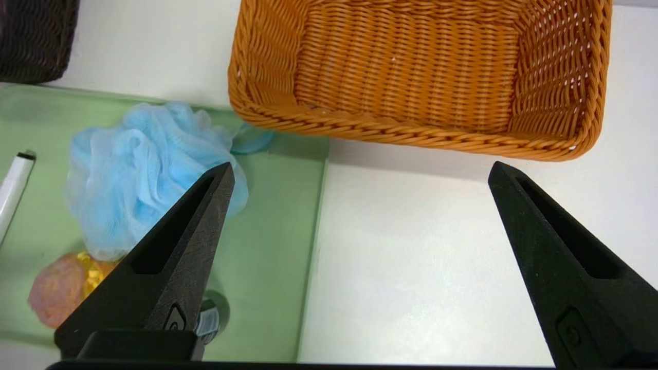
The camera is 13.6 inches above the table.
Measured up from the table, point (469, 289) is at 0.0 inches.
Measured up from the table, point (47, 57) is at 1.2 inches.
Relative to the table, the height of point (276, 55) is 1.8 inches.
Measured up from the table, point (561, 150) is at 3.5 inches.
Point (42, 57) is 1.5 inches above the table.
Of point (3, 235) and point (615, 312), point (3, 235) is lower.
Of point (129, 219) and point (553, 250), point (129, 219) is lower.
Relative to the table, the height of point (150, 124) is 4.0 inches.
